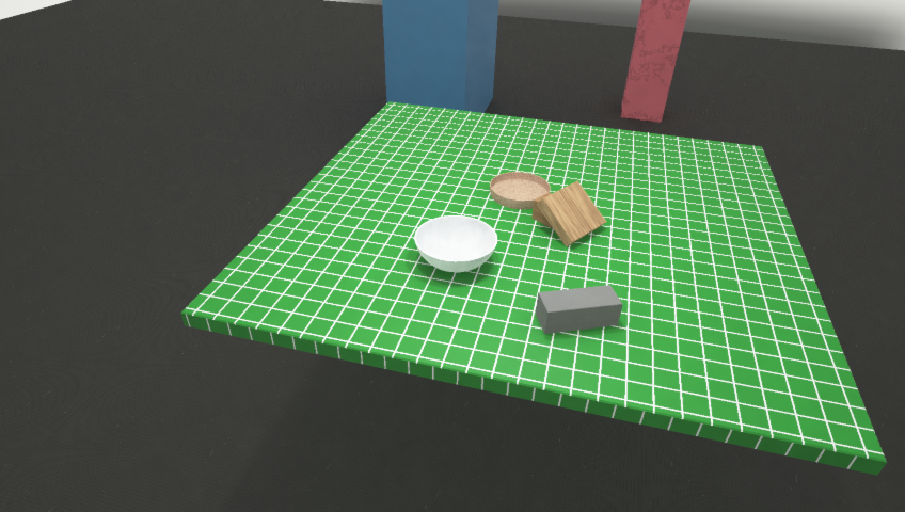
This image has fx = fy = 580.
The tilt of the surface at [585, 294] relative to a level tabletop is 0 degrees.
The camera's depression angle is 36 degrees.
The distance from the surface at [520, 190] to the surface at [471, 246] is 24 centimetres.
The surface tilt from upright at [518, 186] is 90 degrees.
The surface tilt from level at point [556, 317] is 89 degrees.
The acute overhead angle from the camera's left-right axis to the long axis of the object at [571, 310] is 11 degrees.
